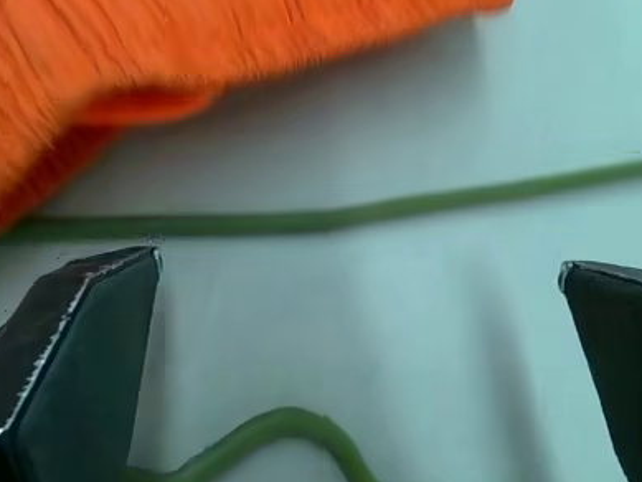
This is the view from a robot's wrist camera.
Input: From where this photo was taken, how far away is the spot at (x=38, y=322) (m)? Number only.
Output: 0.069
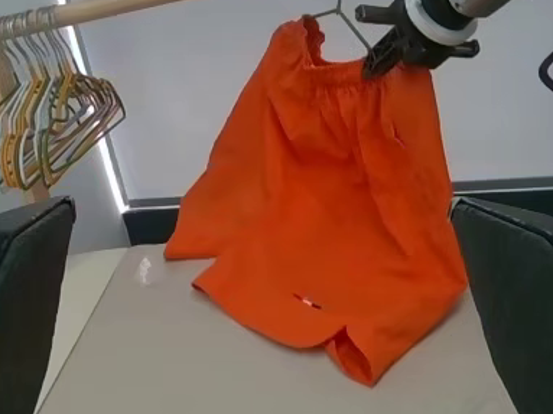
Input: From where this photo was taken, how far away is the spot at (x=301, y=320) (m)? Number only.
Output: 0.523
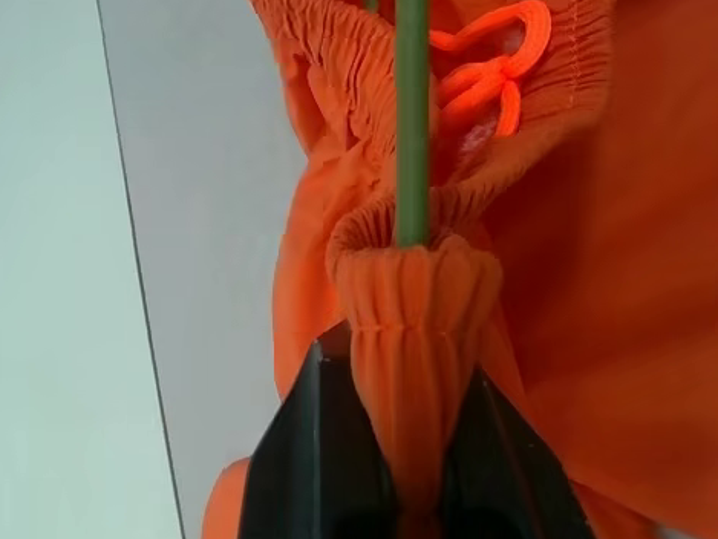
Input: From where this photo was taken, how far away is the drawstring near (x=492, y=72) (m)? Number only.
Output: 0.120
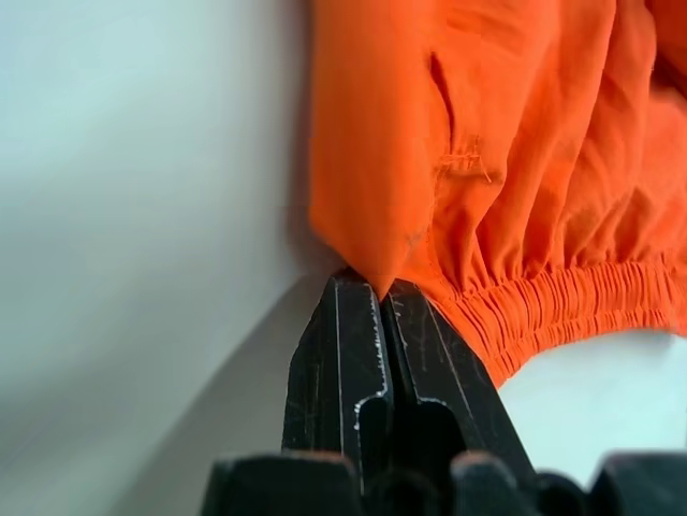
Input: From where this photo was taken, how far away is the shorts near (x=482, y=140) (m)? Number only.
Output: 0.101
